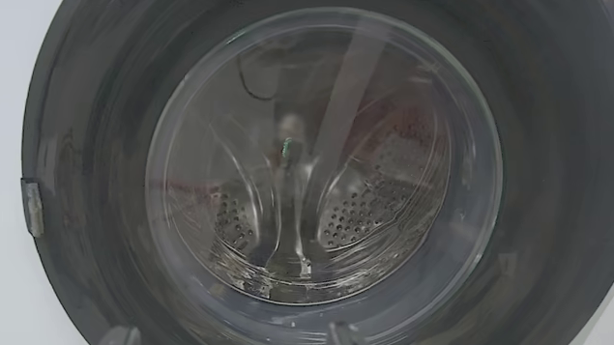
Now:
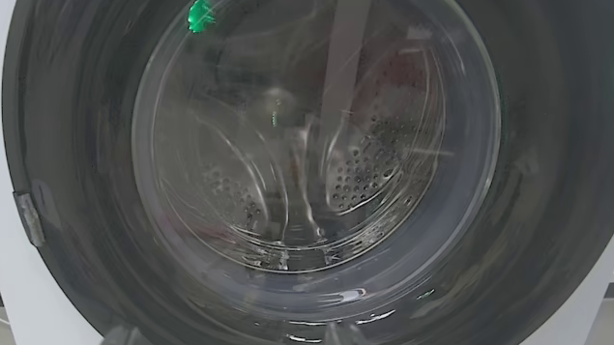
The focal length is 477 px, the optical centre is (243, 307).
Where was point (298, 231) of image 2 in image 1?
[285, 262]
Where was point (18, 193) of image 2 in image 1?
[26, 181]
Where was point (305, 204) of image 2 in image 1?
[296, 235]
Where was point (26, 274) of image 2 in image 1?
[18, 261]
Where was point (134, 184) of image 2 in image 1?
[141, 189]
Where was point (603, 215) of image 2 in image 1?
[575, 308]
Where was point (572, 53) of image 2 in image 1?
[575, 156]
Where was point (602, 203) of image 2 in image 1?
[577, 296]
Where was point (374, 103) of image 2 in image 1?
[385, 161]
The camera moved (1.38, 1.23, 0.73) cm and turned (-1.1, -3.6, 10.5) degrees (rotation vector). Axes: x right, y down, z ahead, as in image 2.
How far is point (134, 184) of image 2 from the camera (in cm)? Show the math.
Match in image 1: (141, 189)
Lens distortion: small
With the camera's turn undone = (141, 189) rotated by (1.1, 3.6, -10.5) degrees = (151, 199)
Shift in x = 151 - 134 = 17 px
Pixels from centre = 151 - 243 = -92 px
Depth = (focal length * move right - pixels from centre * move ahead) / shift = (477 * 1.38 - (-92) * 0.73) / 17 = (658.26 - (-67.16)) / 17 = 725.42 / 17 = 42.7 cm
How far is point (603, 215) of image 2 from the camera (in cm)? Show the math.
Match in image 1: (575, 308)
Lens distortion: too large to triangulate
Estimated depth: about 36.5 cm
